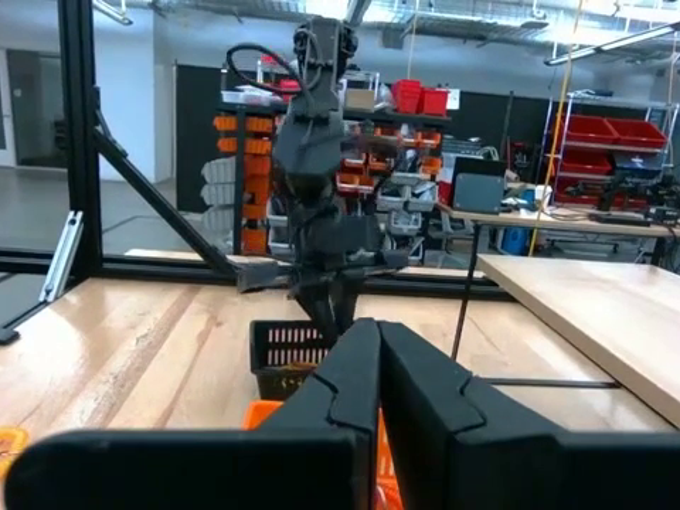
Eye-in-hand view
### What's the length of the vector from pixel (462, 71) to pixel (599, 381)? Report lengths in feet. Roughly is fine. Write numbers in words.
fourteen feet

### Is the distance from the camera to pixel (167, 269) greater than the distance to pixel (533, 48)? True or false?
false

### How far away does pixel (462, 71) sit from the point where this was shot? Report lengths in feet. Roughly is fine. Write numbers in words.
fourteen feet

### What's the 3D distance pixel (533, 48) to pixel (166, 344)? Report lengths in feet. Roughly is fine. Write numbers in words.
fifteen feet

### Estimate the camera's range to pixel (115, 50). Report lengths in feet. Roughly is fine. Write numbers in words.
twelve feet

### the camera and pixel (599, 381) more than 1 foot apart? True or false?
true

### Estimate how far pixel (167, 269) lies from pixel (591, 64) in the physical scene. Report lengths in feet. Roughly is fine. Write numbers in words.
fifteen feet

